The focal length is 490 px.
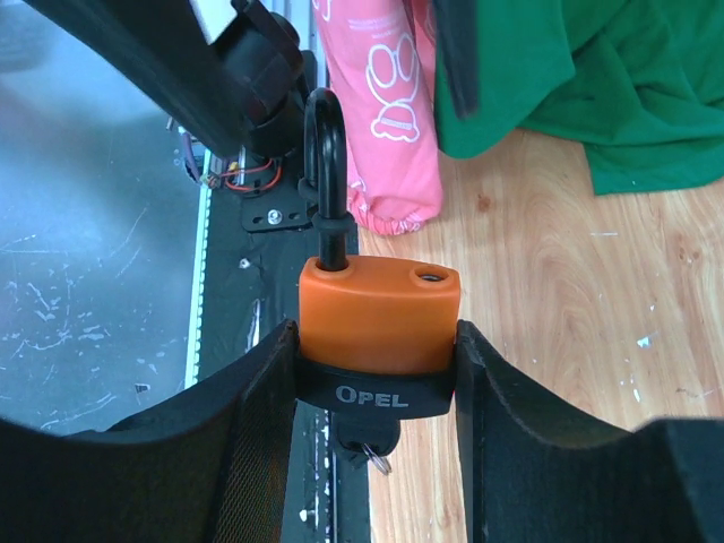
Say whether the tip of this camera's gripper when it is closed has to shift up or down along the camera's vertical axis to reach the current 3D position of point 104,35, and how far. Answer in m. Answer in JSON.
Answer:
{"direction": "up", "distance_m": 0.066}

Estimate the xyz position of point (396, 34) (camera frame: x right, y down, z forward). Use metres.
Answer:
(0.020, -0.132, 0.267)

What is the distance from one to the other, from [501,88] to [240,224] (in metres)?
0.28

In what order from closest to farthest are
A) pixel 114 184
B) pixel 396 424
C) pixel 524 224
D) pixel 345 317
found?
pixel 345 317 → pixel 396 424 → pixel 524 224 → pixel 114 184

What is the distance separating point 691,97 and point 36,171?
2.116 ft

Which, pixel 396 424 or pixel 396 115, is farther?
pixel 396 115

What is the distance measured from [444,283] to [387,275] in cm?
1.5

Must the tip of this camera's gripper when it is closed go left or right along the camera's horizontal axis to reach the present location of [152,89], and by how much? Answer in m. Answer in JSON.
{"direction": "left", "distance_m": 0.053}

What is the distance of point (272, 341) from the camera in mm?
123

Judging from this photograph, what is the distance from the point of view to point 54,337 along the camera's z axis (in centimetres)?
48.1

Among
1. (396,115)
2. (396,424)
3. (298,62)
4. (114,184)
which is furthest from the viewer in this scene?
(114,184)

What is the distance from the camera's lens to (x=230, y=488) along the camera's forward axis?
0.258 ft

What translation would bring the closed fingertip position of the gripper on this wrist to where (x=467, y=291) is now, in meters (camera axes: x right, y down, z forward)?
(0.084, -0.002, 0.258)

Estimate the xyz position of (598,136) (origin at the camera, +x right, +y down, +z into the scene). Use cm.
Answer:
(20.5, -11.7, 40.4)

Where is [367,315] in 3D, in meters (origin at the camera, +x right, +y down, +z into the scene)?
(0.002, 0.011, 0.123)

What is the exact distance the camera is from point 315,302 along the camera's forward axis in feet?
0.41

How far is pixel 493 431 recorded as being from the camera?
7.9 centimetres

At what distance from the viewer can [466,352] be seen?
0.367ft

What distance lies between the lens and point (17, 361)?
0.48m

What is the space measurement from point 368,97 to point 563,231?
21.4 cm

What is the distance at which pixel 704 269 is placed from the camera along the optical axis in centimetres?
36.8

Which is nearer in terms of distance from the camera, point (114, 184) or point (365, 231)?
point (365, 231)

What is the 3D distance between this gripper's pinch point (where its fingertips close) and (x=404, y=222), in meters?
0.27

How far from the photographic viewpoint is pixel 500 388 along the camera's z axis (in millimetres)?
89

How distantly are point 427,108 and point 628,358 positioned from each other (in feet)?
0.80

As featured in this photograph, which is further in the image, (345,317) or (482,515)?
(345,317)

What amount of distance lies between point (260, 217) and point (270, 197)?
2.2 cm
